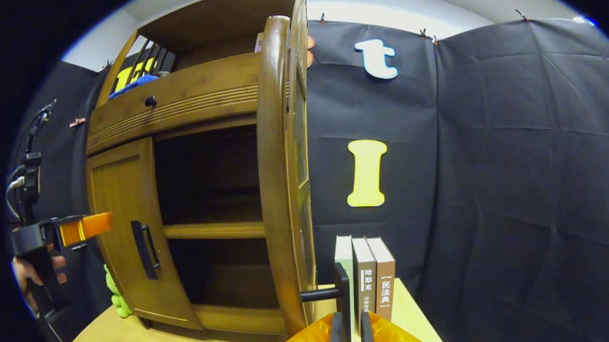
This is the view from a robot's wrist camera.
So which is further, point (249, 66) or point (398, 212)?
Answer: Point (398, 212)
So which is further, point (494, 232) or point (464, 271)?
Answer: Point (464, 271)
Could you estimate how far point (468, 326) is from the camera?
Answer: 23.3 inches
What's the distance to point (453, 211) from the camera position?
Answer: 33.6 inches
